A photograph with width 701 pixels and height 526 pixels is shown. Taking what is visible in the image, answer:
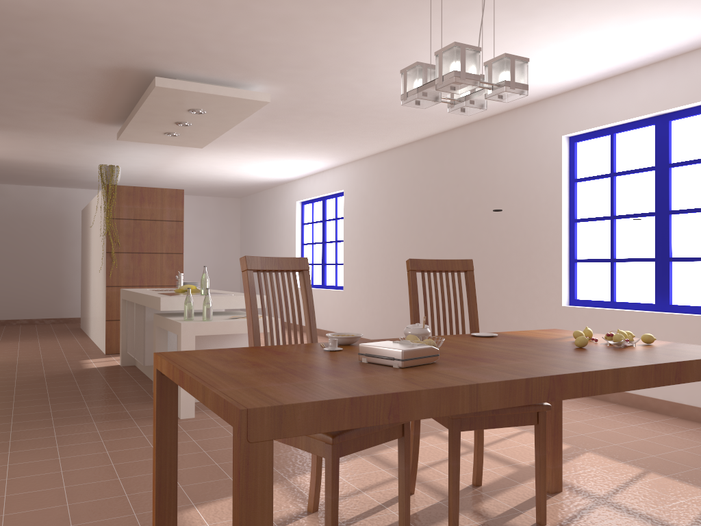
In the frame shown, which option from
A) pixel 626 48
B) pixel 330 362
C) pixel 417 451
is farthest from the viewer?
pixel 626 48

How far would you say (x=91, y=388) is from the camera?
5107 millimetres

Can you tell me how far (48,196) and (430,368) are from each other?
36.5 feet

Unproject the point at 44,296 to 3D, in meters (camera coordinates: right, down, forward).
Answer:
(-5.56, 0.62, 11.04)

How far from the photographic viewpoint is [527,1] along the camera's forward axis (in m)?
3.37

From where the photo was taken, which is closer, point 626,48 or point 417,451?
point 417,451

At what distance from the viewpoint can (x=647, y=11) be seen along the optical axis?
349 cm

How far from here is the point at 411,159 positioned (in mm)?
7124

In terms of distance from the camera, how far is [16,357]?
6851 mm

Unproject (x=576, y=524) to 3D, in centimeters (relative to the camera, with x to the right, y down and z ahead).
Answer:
(90, 104, 241)

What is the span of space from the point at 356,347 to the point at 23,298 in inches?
416

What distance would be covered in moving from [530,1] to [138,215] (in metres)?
5.37

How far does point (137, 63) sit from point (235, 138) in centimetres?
254

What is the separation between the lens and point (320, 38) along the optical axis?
3.90m

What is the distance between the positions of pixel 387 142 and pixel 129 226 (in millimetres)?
3227

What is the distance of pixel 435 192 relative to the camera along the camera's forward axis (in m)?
6.69

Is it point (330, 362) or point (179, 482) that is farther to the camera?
point (179, 482)

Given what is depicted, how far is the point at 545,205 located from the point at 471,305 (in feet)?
9.09

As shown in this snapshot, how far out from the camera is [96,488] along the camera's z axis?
279 centimetres

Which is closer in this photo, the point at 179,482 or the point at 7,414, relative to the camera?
the point at 179,482

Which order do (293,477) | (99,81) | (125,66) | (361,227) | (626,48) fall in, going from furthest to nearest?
(361,227), (99,81), (125,66), (626,48), (293,477)

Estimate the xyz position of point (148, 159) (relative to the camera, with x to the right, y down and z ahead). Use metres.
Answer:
(-2.76, -1.41, 8.30)

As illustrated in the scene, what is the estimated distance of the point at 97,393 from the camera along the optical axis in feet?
16.1
